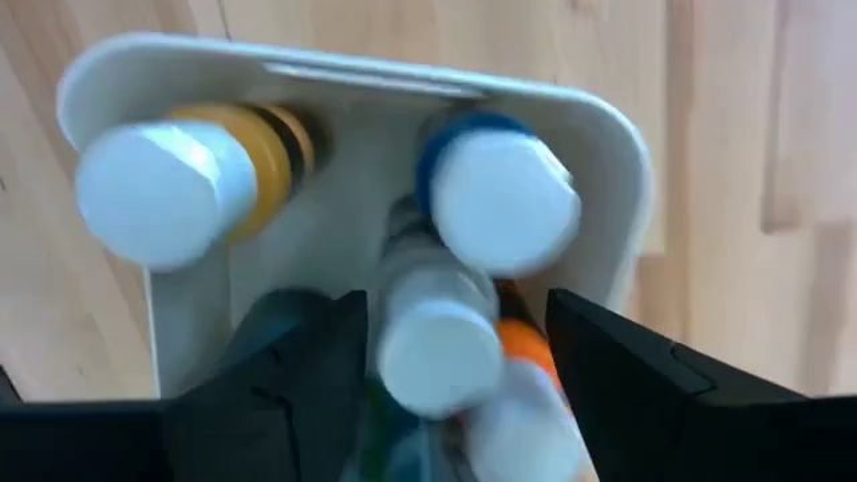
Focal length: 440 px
Operator: Which of the image's two halves, left or right, should you print if you want the paint bottle located at [192, 176] out of the print?
Robot: right
Operator: If someone wants to set a spoon beside the white cap located at [165, 186] on the same side as the gripper, which side, right or left, in the camera's view should they use?
Robot: right
Operator: Are both of these false from the camera's view: 'the white cap located at [165, 186] is right of the gripper' and 'the gripper is left of the white cap located at [165, 186]'?
Robot: yes
